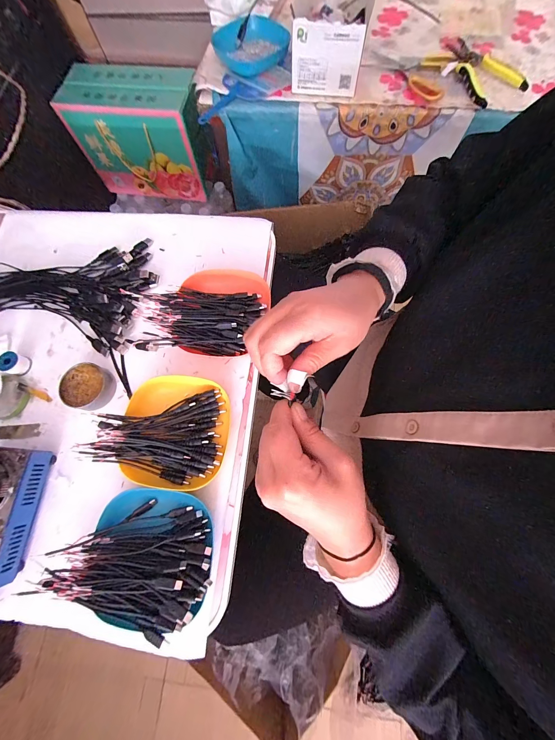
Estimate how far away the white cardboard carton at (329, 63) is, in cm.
49.1
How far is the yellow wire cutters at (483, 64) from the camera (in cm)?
52.7
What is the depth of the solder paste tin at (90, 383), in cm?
39.5
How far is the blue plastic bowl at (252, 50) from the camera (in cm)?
55.9
